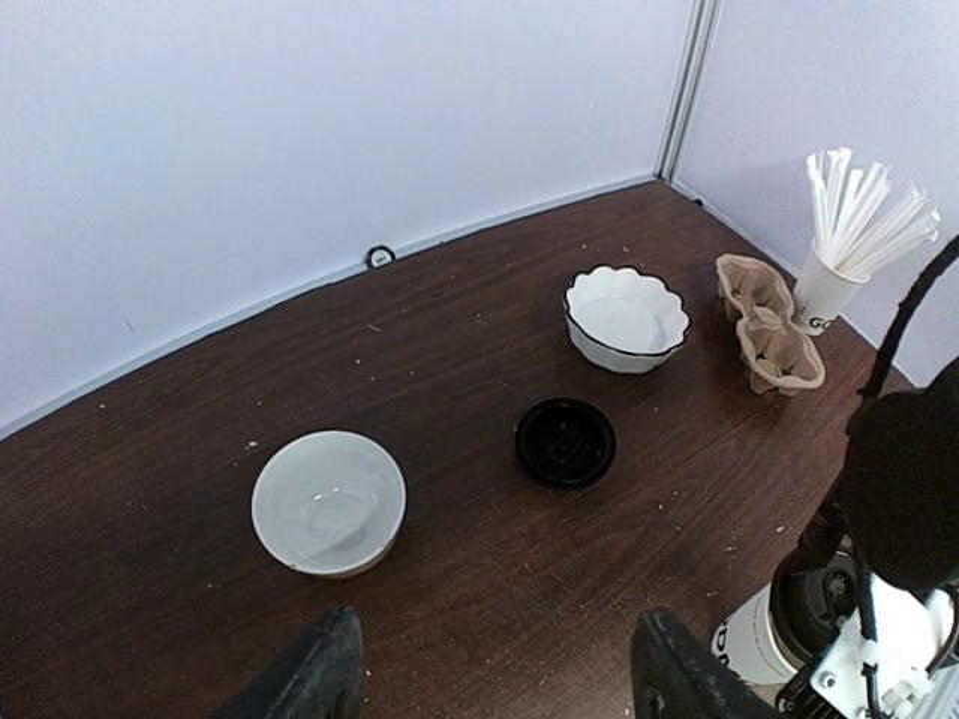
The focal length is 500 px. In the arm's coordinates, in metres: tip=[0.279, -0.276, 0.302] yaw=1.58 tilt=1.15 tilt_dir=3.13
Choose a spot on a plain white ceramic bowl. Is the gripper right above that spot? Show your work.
Plain white ceramic bowl: pixel (331, 493)
Where the gripper would land: (472, 713)
Error right in the image ≈ -0.120 m
Error up in the image ≈ 0.164 m
Image right, in the arm's axes = (cos(yaw), sin(yaw)) = (cos(1.58), sin(1.58)) = (-0.009, 1.000)
Image up, in the arm's axes = (-sin(yaw), cos(yaw)) = (-1.000, -0.009)
Move = error right × image right + error up × image up = -0.120 × (-0.009, 1.000) + 0.164 × (-1.000, -0.009) = (-0.163, -0.121) m
Target = tip + move = (0.279, -0.276) + (-0.163, -0.121) = (0.116, -0.397) m
Distance to move = √((-0.163)² + (-0.121)²) = 0.203 m
Lined up (within 0.02 m)? 0.203 ≥ 0.02, so no
